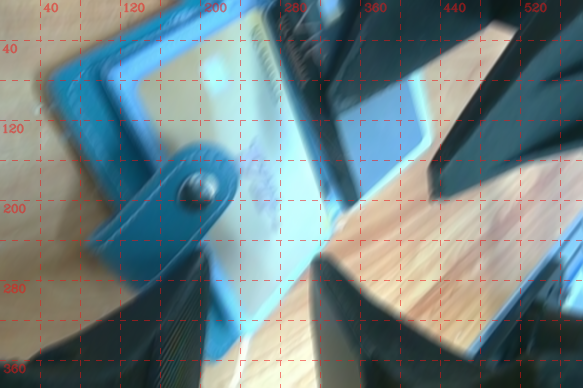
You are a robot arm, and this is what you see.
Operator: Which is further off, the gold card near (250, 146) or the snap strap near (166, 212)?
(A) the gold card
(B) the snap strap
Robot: (A) the gold card
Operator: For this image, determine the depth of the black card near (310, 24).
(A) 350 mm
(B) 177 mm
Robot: (B) 177 mm
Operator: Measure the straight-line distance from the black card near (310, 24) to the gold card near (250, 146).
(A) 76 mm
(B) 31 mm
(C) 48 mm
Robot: (C) 48 mm
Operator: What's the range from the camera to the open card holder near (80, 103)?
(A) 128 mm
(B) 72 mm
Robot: (A) 128 mm
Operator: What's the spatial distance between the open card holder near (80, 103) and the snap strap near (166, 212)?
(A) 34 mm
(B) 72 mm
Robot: (A) 34 mm
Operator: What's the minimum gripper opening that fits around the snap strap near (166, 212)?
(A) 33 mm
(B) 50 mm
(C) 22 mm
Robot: (C) 22 mm
